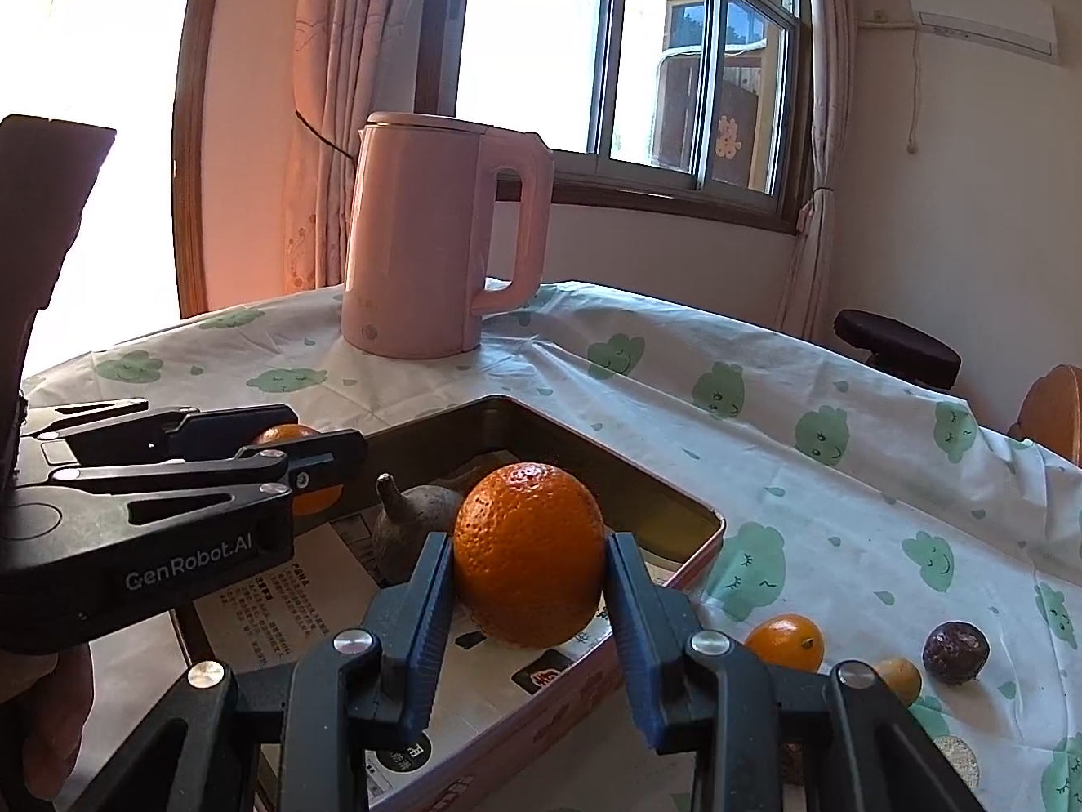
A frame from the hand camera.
Taking the box at 296,608 as the reference, is the cloth at 876,511 closer or farther from the camera's point of view?
Answer: Farther.
left or right: which way does the small orange fruit at 531,533 go to reach the cloth at 876,511?
Answer: Right.
In this image, would the small orange fruit at 531,533 be right or left of the box at 296,608?
Answer: Right.
